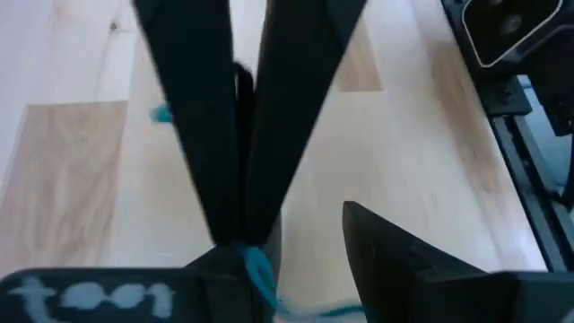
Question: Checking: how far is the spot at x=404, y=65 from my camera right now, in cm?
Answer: Approximately 16.4 cm.

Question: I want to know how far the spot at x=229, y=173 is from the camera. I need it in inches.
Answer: Maybe 2.1 in.

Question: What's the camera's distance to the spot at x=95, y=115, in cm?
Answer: Around 13.8 cm.

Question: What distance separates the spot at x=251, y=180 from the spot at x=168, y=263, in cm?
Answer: Just about 8.3 cm.

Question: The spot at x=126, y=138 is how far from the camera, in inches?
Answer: 5.3 in, roughly.

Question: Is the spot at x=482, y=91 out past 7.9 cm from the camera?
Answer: Yep

